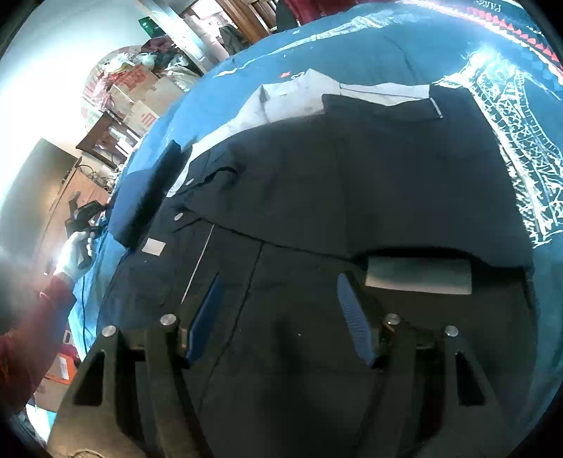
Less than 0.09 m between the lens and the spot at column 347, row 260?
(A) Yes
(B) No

B

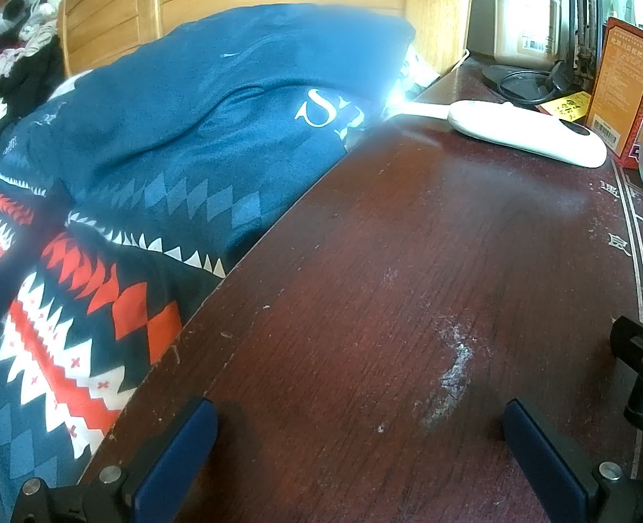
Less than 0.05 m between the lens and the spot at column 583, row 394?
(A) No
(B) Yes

A

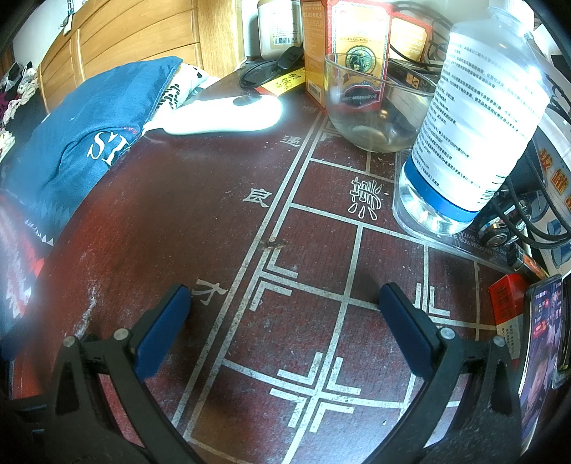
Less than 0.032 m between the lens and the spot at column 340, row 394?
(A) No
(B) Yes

A

